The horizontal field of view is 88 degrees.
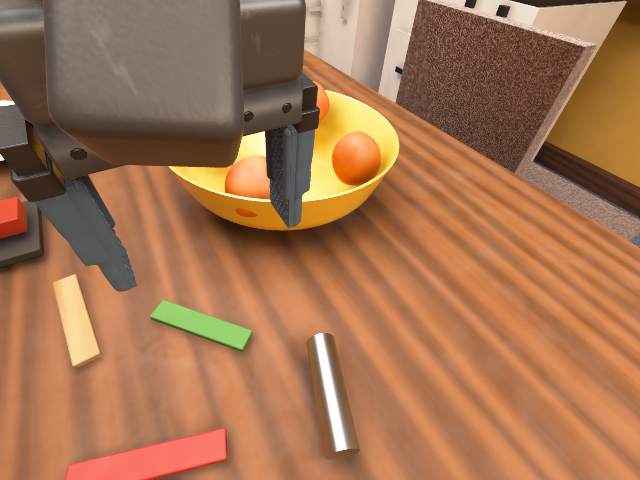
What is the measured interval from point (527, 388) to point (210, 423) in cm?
33.4

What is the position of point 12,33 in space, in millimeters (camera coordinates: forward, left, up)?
(83, 77, 52)

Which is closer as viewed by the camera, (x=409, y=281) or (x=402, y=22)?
(x=409, y=281)

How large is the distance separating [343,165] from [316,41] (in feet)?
7.187

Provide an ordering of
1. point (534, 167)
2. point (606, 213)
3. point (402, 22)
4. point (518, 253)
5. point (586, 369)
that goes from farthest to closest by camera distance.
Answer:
1. point (402, 22)
2. point (534, 167)
3. point (606, 213)
4. point (518, 253)
5. point (586, 369)

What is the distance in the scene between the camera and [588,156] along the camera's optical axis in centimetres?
211.8

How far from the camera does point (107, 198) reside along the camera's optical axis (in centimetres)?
53.9

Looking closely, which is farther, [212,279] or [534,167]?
[534,167]

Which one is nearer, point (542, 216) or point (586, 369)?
point (586, 369)

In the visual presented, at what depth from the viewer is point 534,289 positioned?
1.517ft

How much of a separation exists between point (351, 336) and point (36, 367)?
33.5 cm

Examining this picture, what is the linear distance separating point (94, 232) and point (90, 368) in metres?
0.279

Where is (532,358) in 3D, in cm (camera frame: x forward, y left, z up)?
(38.8, -24.8, -13.8)

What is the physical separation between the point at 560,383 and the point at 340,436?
0.262 metres

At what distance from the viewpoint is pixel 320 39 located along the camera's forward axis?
2.250m

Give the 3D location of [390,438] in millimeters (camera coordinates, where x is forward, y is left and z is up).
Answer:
(319, -68, -190)

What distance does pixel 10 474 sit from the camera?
0.281 meters

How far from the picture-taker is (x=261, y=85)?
12.9cm

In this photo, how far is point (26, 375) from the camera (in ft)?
1.109

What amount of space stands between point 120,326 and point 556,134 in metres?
2.714

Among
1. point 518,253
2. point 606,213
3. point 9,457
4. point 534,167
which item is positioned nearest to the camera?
point 9,457

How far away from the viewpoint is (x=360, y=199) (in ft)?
1.505

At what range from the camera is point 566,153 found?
6.831ft
